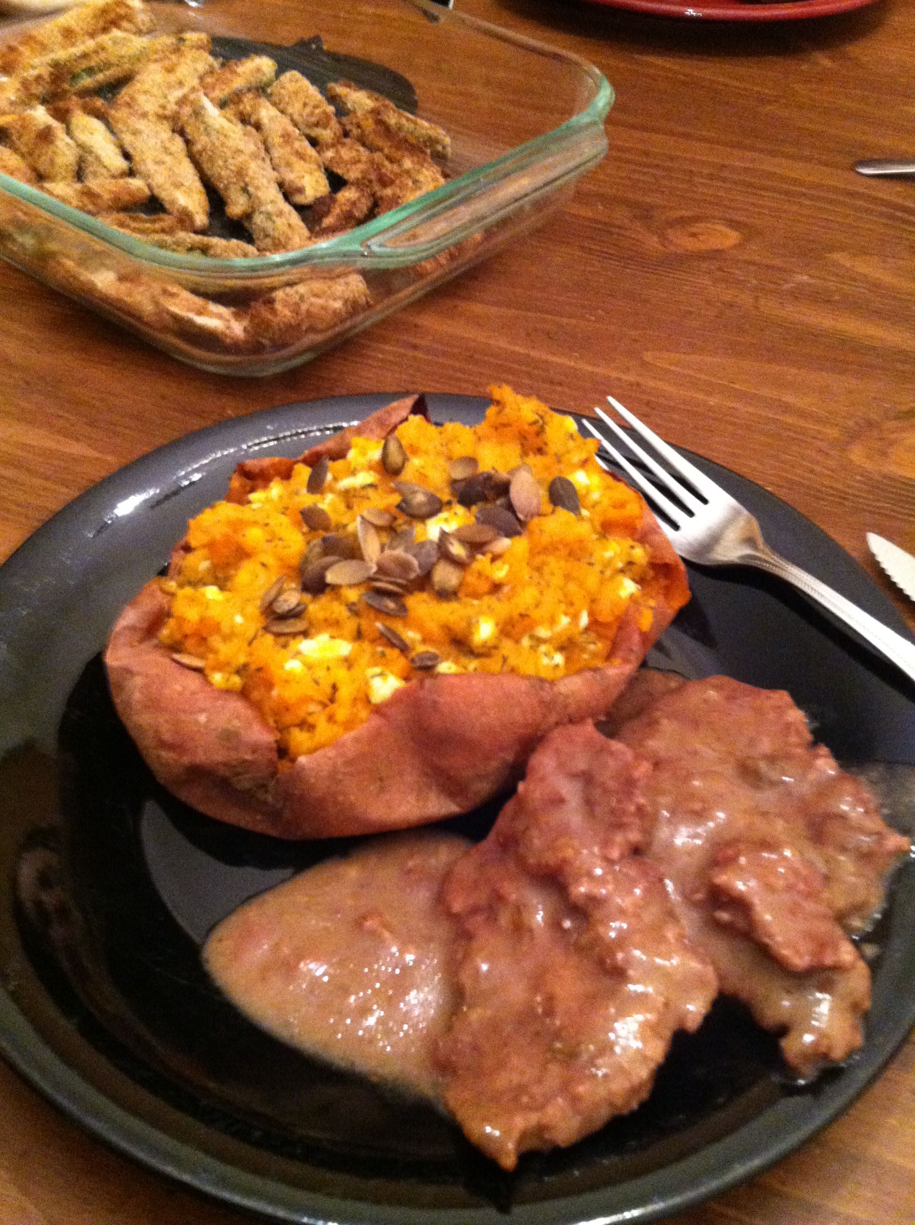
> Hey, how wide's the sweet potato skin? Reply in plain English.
9.8 centimetres or so.
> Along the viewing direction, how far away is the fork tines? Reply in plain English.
The camera is 42.4 centimetres from the fork tines.
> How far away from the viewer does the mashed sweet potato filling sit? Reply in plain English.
The depth is 35.4 centimetres.
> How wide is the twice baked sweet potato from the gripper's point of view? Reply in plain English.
About 10.0 centimetres, judging by the image.
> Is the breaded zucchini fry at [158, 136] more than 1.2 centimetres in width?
yes
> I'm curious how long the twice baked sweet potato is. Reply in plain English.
I'd say 14.5 centimetres.
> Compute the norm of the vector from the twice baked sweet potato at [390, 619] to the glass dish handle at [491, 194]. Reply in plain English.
approx 19.4 centimetres
